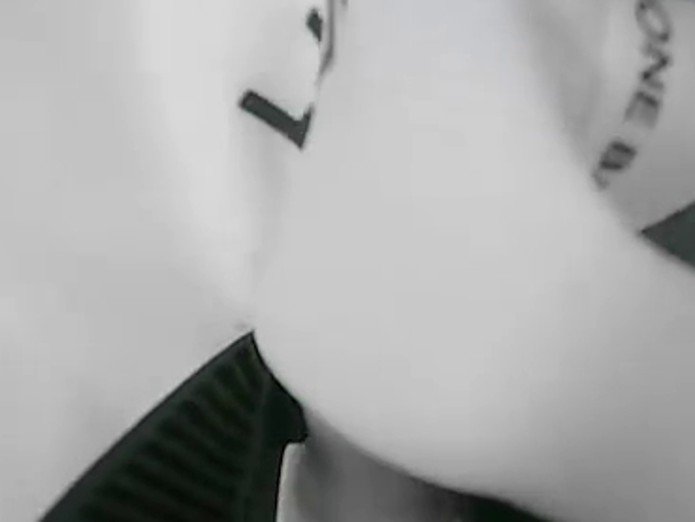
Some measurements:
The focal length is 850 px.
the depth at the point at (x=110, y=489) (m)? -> 0.094
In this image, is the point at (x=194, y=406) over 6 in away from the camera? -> No.
